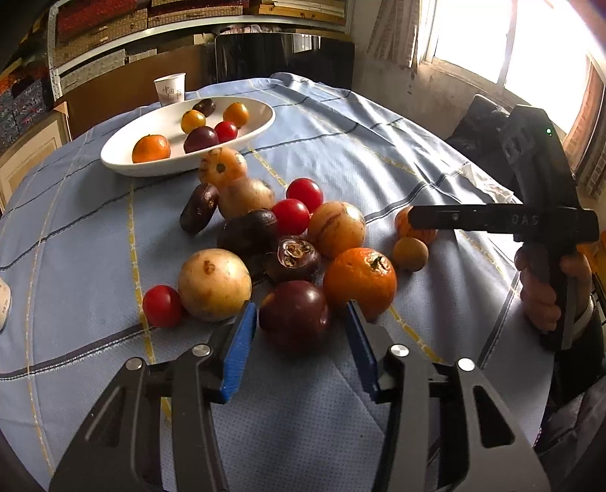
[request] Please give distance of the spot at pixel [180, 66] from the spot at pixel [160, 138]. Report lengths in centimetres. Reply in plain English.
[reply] About 115.2 centimeters.
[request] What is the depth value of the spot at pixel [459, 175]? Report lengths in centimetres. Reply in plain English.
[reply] 30.5 centimeters from the camera.
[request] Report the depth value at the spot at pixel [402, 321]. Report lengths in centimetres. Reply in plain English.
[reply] The camera is 14.4 centimeters from the spot at pixel [402, 321].
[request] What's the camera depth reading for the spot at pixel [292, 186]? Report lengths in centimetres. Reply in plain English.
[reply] About 19.4 centimeters.
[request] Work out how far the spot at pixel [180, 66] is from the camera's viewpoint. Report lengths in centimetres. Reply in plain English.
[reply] That's 82.3 centimeters.
